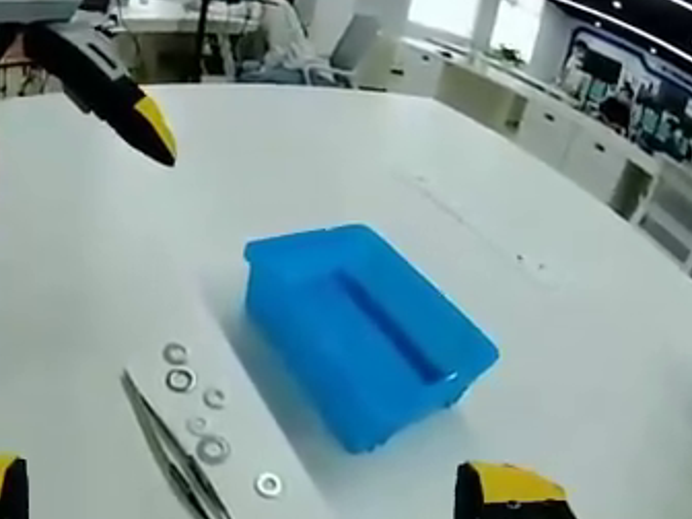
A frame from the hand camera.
depth order the surface at (25, 336) vs the surface at (227, 264) - farther = surface at (227, 264)
depth reading for the surface at (447, 503) (centimeters) = 24.3
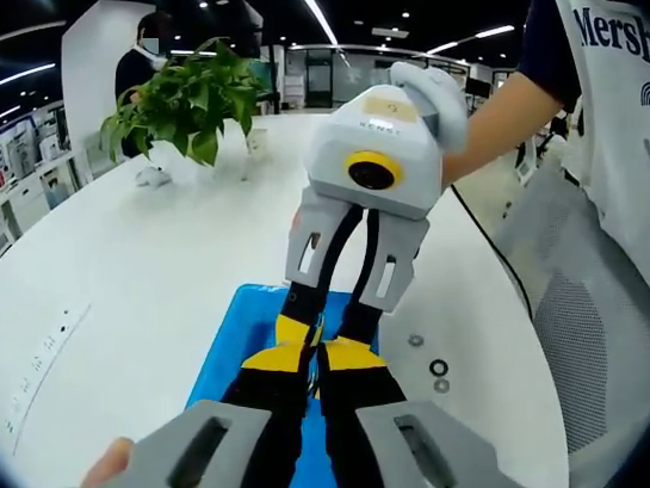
depth order the surface at (141, 218) vs the surface at (234, 391) - farther = surface at (141, 218)
depth reading for the surface at (382, 65) (centimeters) = 494.3
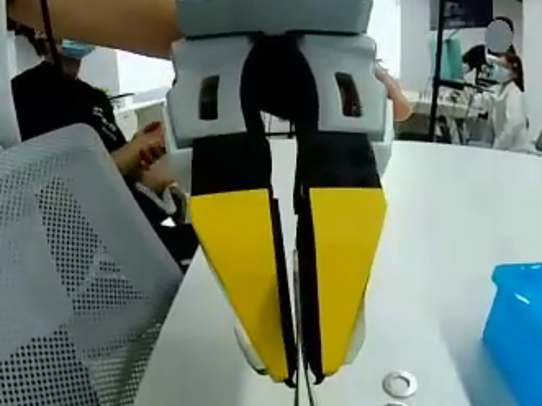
depth order the surface at (534, 115) vs the surface at (205, 216) - farther = surface at (534, 115)
depth reading for the surface at (146, 282) (centimeters) = 26.9
